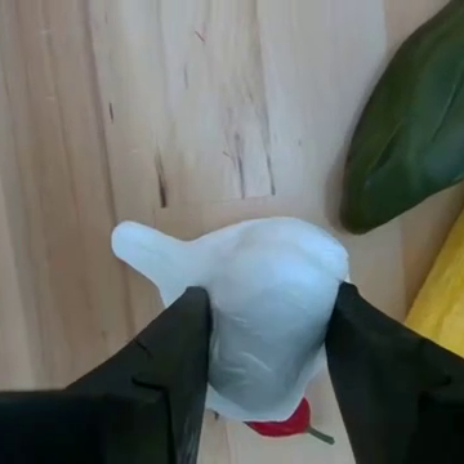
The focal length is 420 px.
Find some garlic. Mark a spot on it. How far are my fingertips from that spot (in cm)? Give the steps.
Where the fingertips would meet: pixel (266, 306), depth ≈ 10.9 cm
Garlic: pixel (267, 264), depth ≈ 9.8 cm
Ahead = object depth - fingertip depth = 9.8 - 10.9 = -1.1 cm
Right of the fingertips ≈ -0.1 cm
Down from the fingertips ≈ -1.2 cm
Distance = √(ahead² + right² + down²) = √((-1.1)² + (-0.1)² + (-1.2)²) = 1.6 cm
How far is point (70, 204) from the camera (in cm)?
13.4
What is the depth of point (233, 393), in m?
0.099
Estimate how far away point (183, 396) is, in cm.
7.0
